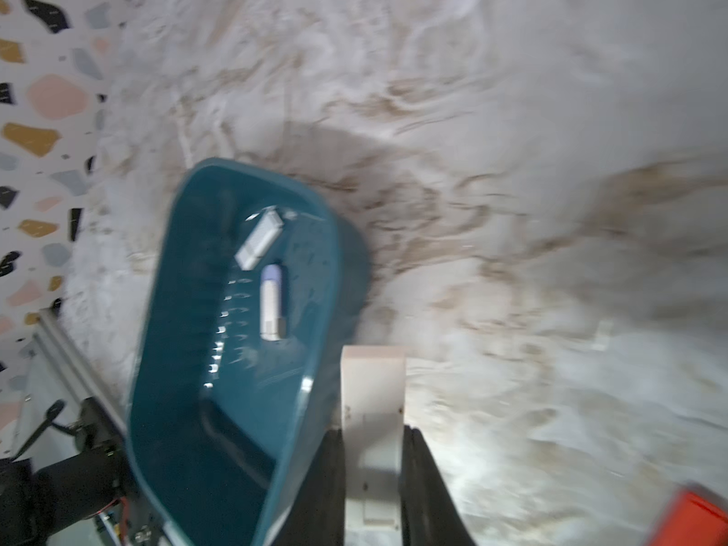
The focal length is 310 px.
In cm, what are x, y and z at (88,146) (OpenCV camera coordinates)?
(-42.6, -18.3, 48.7)

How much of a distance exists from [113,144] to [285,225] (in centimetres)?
33.6

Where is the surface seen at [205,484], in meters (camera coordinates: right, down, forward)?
(-0.128, 0.159, 0.253)

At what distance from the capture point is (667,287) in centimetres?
14.7

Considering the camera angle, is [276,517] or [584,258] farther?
[276,517]

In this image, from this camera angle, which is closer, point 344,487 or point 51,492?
point 344,487

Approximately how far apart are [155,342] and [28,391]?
1.556ft

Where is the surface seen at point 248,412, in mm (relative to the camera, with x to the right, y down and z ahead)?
(-104, 118, 282)

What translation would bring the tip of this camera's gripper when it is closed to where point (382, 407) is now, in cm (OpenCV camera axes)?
(0.1, -1.6, -1.1)

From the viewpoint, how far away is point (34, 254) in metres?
0.491

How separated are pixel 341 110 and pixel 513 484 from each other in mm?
269

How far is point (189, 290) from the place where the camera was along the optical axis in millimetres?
265

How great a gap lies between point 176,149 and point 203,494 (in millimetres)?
323

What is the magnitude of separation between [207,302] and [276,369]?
0.277 ft

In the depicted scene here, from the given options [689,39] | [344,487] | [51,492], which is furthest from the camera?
[51,492]

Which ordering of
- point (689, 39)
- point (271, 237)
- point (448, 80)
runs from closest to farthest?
point (689, 39)
point (448, 80)
point (271, 237)

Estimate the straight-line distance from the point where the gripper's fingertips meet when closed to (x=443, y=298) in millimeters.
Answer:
121

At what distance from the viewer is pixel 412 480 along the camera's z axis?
7.2 cm

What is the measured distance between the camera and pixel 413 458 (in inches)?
3.10

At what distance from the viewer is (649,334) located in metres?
0.150

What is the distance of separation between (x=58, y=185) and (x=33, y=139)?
6.4 centimetres

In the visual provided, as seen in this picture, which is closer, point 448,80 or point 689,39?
point 689,39

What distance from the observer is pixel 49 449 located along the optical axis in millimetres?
425

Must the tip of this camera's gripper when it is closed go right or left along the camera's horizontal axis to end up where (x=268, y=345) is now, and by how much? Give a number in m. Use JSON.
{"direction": "left", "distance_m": 0.088}

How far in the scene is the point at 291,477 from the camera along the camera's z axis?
7.22 inches

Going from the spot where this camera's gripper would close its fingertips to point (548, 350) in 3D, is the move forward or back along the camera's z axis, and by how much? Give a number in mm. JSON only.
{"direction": "forward", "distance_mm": 76}

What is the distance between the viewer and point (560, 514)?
6.54 inches
